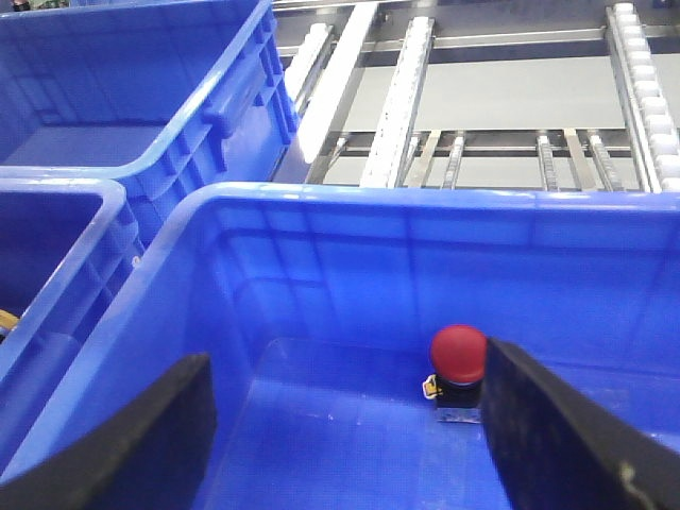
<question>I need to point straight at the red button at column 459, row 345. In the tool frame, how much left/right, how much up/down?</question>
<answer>To center the red button at column 459, row 345 on the tool axis, the gripper moves 7.1 centimetres to the right and 9.6 centimetres down.</answer>
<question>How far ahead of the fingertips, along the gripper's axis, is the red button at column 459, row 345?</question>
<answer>The approach-axis offset between the TCP and the red button at column 459, row 345 is 17.2 centimetres.</answer>
